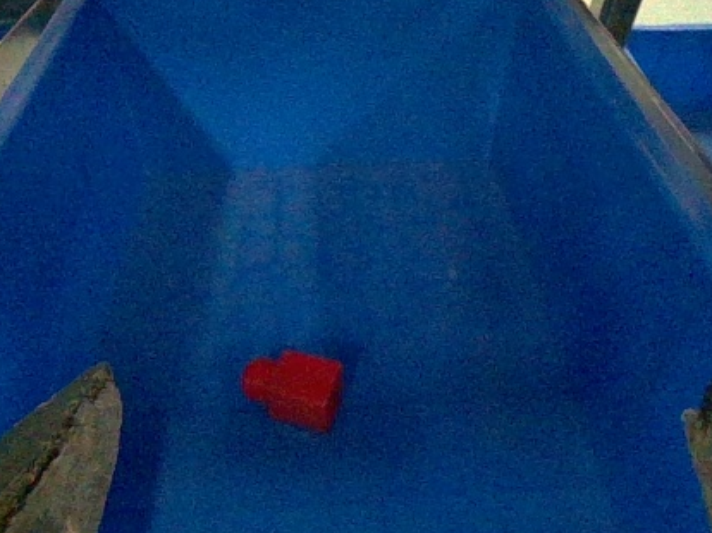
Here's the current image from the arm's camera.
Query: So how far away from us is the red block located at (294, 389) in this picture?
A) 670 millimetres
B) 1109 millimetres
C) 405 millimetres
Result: C)
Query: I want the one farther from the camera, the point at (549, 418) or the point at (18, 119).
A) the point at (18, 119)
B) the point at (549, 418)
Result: B)
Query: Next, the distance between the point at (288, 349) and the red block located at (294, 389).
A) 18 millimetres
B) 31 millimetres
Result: B)
